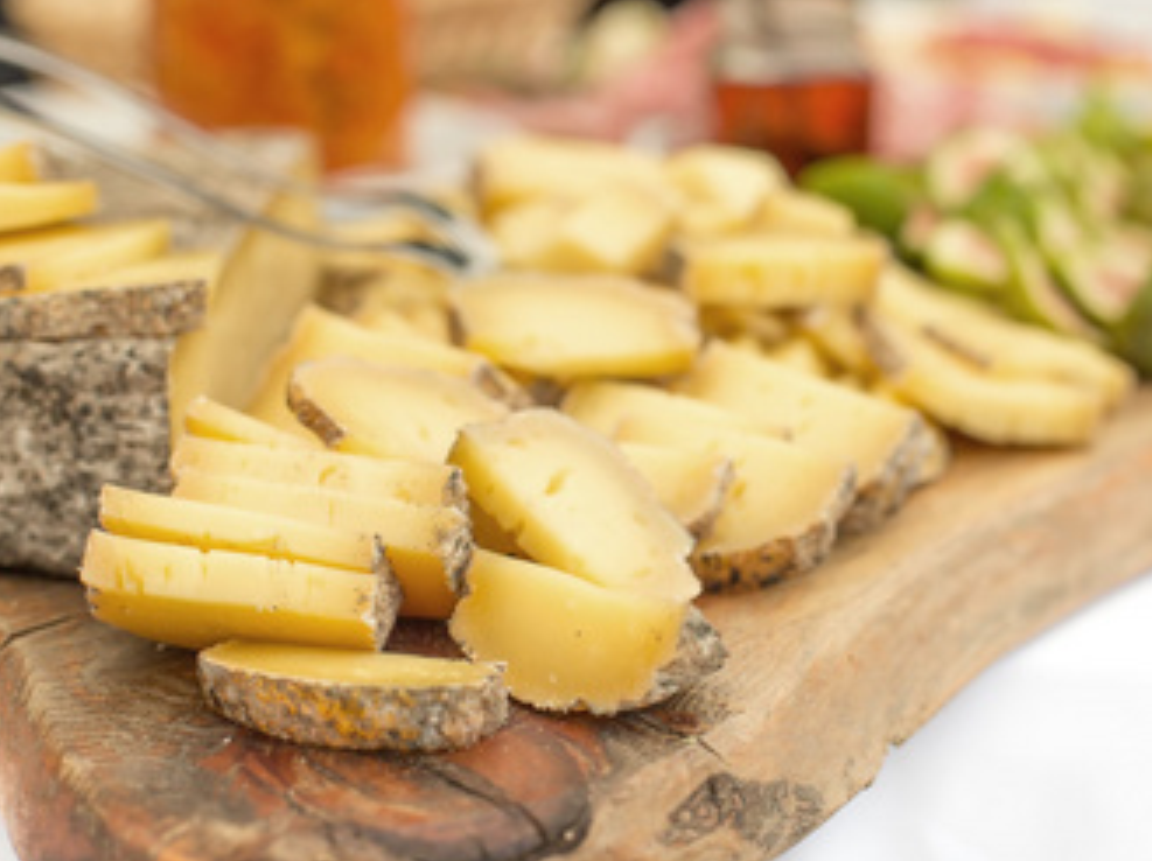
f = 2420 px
the cheese with dark rind at (355, 694) length estimate (inches): 2.6
physical length of the wedge of cheese at (232, 596) (inches): 2.7
nearer to lens (the cheese with dark rind at (355, 694) / the glass jar at (796, 75)): cheese with dark rind
straight-line distance the wedge of cheese at (232, 596) to the cheese with dark rind at (355, 694) (inches): 1.4
